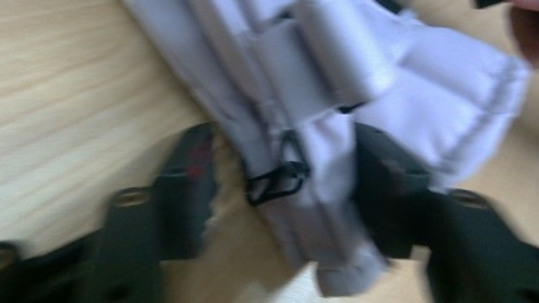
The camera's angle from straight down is 31 degrees.
